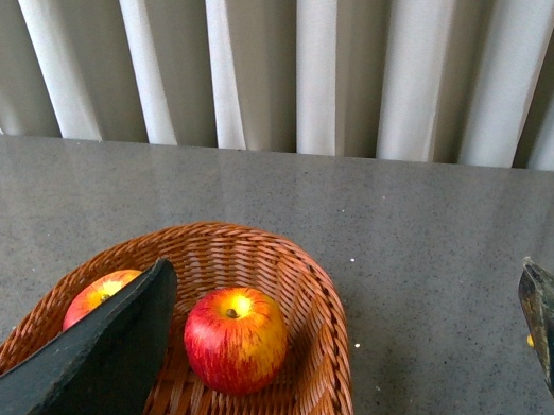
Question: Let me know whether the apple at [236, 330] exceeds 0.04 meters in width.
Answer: Yep.

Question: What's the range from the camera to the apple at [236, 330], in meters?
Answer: 0.285

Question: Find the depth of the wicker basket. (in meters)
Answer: 0.405

